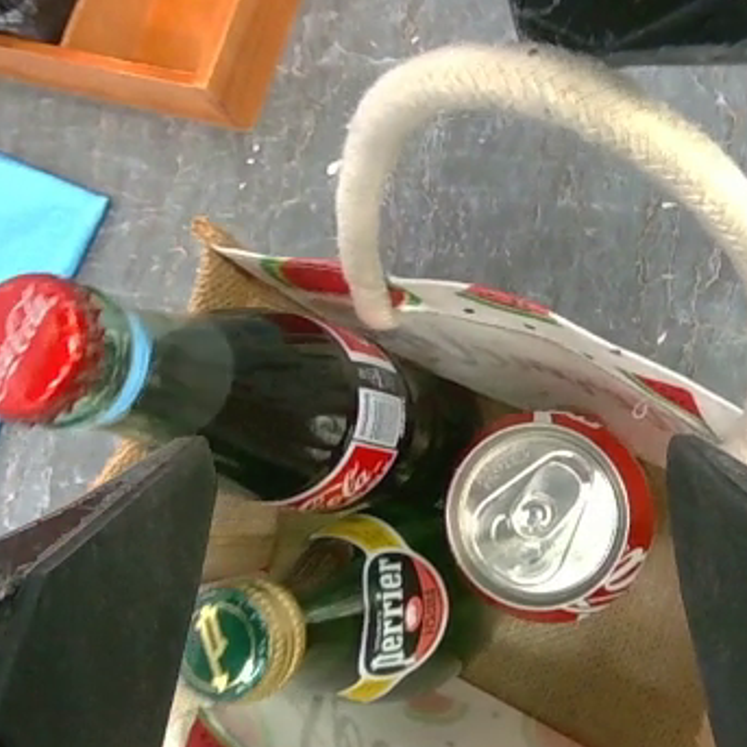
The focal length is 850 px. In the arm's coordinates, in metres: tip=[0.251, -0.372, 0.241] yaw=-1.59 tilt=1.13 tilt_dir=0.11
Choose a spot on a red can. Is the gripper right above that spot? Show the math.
Red can: at (543, 515)
Spot straight below the gripper: (536, 489)
Gap right in the image ≈ 0.001 m
Gap up in the image ≈ -0.008 m
Image right, in the arm's axes = (cos(yaw), sin(yaw)) = (cos(-1.59), sin(-1.59)) = (-0.019, -1.000)
Image up, in the arm's axes = (-sin(yaw), cos(yaw)) = (1.000, -0.019)
Move = gap right * image right + gap up * image up = 0.001 * (-0.019, -1.000) + (-0.008) * (1.000, -0.019) = (-0.008, -0.001) m
New position = tip + move = (0.251, -0.372) + (-0.008, -0.001) = (0.243, -0.373) m
Distance to move = sqrt((-0.008)^2 + (-0.001)^2) = 0.008 m
Lined up (within 0.02 m)? 0.008 < 0.02, so yes
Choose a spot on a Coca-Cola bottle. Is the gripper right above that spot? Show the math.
Coca-Cola bottle: at (264, 397)
Spot straight below the gripper: (536, 489)
Gap right in the image ≈ -0.053 m
Gap up in the image ≈ 0.018 m
Image right, in the arm's axes = (cos(yaw), sin(yaw)) = (cos(-1.59), sin(-1.59)) = (-0.019, -1.000)
Image up, in the arm's axes = (-sin(yaw), cos(yaw)) = (1.000, -0.019)
Move = gap right * image right + gap up * image up = -0.053 * (-0.019, -1.000) + 0.018 * (1.000, -0.019) = (0.019, 0.053) m
New position = tip + move = (0.251, -0.372) + (0.019, 0.053) = (0.270, -0.319) m
Distance to move = sqrt(0.019^2 + 0.053^2) = 0.056 m
Lined up (within 0.02 m)? 0.056 >= 0.02, so no
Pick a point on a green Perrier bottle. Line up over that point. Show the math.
Green Perrier bottle: at (329, 617)
Spot straight below the gripper: (536, 489)
Gap right in the image ≈ -0.050 m
Gap up in the image ≈ -0.034 m
Image right, in the arm's axes = (cos(yaw), sin(yaw)) = (cos(-1.59), sin(-1.59)) = (-0.019, -1.000)
Image up, in the arm's axes = (-sin(yaw), cos(yaw)) = (1.000, -0.019)
Move = gap right * image right + gap up * image up = -0.050 * (-0.019, -1.000) + (-0.034) * (1.000, -0.019) = (-0.033, 0.051) m
New position = tip + move = (0.251, -0.372) + (-0.033, 0.051) = (0.218, -0.321) m
Distance to move = sqrt((-0.033)^2 + 0.051^2) = 0.061 m
Lined up already (within 0.02 m)? 0.061 >= 0.02, so no
